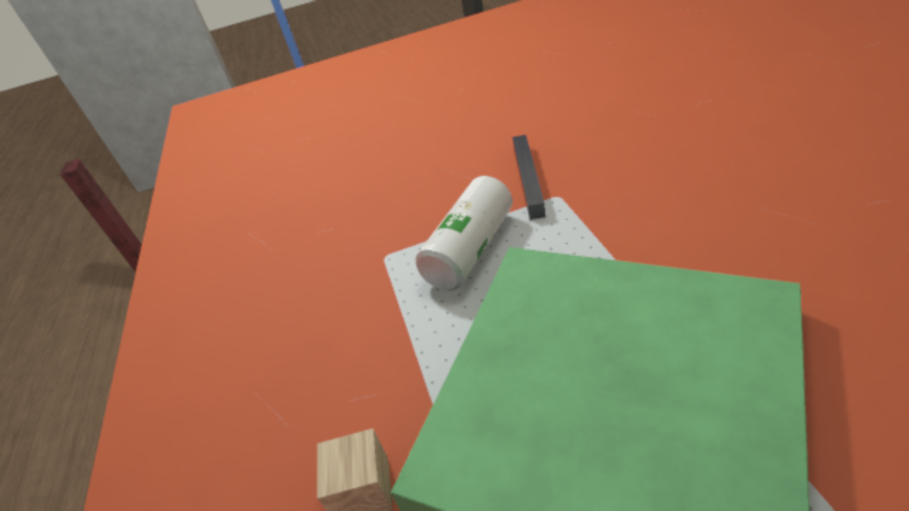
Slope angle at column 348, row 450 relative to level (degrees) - 0°
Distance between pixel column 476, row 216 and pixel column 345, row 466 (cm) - 27.5 cm
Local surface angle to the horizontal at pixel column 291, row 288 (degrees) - 0°
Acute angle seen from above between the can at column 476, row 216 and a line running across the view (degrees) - 63°
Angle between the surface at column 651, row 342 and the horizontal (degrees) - 0°
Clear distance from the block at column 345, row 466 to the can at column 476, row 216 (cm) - 17.5 cm
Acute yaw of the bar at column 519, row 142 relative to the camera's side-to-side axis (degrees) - 88°
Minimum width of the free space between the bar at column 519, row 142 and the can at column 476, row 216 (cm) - 1.6 cm
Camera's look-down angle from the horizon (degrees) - 40°
